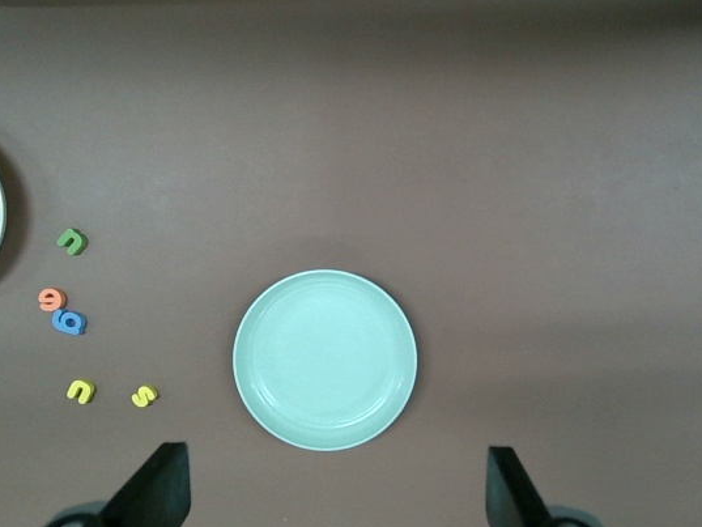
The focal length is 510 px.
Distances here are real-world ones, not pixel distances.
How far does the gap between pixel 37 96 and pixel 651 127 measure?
681 mm

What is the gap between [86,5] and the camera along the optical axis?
1.862 feet

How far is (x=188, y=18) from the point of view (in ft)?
1.847

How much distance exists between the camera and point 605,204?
550mm

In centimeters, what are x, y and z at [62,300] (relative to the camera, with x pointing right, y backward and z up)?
(-32.2, -57.7, -4.1)

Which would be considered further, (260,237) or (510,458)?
(260,237)

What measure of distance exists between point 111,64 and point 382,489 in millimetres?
565

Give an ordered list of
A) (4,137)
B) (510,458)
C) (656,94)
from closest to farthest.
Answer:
(510,458) → (656,94) → (4,137)

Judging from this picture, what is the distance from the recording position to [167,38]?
1.853 ft

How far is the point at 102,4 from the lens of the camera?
0.567 metres

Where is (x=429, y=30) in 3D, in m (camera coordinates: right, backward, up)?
(0.086, -0.551, 0.254)

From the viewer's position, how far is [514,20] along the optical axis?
0.546 meters

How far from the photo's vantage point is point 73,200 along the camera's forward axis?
578 millimetres

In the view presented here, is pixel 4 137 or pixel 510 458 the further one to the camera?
pixel 4 137

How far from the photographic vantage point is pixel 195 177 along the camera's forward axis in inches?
22.44

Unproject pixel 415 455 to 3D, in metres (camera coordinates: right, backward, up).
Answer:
(0.074, -0.572, -0.221)

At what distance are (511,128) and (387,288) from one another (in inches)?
8.79

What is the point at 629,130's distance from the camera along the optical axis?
1.789 ft

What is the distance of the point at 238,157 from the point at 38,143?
22.3 cm

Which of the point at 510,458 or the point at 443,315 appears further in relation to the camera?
the point at 443,315

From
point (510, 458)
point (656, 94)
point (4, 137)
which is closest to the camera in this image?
point (510, 458)

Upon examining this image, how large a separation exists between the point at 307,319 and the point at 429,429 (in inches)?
7.36

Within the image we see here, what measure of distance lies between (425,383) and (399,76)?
343mm
